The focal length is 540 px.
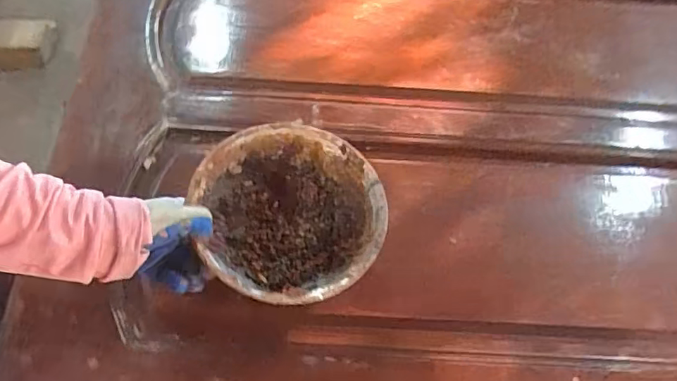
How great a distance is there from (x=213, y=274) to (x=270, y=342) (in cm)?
10.3

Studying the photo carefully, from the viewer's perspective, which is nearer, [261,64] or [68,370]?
[68,370]

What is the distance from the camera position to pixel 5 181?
1.320 ft

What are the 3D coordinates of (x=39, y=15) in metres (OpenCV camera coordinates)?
(-1.044, -0.608, 1.811)

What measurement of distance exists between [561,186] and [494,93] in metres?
0.17

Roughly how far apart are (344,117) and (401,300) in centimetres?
26.4

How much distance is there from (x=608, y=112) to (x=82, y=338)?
2.480 feet

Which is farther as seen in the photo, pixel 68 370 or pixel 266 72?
pixel 266 72

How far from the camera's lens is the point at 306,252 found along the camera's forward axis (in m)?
0.61

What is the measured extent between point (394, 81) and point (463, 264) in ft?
0.97

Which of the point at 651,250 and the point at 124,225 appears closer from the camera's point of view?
the point at 124,225

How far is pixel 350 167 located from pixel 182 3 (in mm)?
431

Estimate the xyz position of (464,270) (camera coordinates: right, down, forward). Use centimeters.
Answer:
(14.6, 9.6, 65.4)

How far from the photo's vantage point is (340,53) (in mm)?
817

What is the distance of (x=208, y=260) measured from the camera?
532 mm

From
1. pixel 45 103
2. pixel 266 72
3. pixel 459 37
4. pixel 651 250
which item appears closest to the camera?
pixel 651 250

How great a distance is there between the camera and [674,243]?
71.7 centimetres

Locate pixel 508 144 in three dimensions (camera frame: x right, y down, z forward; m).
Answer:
(0.226, -0.061, 0.762)

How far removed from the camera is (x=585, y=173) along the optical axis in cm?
76.0

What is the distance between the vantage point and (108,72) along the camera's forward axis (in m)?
0.72

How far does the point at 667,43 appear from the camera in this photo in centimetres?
92.3

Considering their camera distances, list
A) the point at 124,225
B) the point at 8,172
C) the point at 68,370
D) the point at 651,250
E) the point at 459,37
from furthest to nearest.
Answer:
1. the point at 459,37
2. the point at 651,250
3. the point at 68,370
4. the point at 124,225
5. the point at 8,172

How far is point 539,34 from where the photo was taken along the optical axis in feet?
2.93
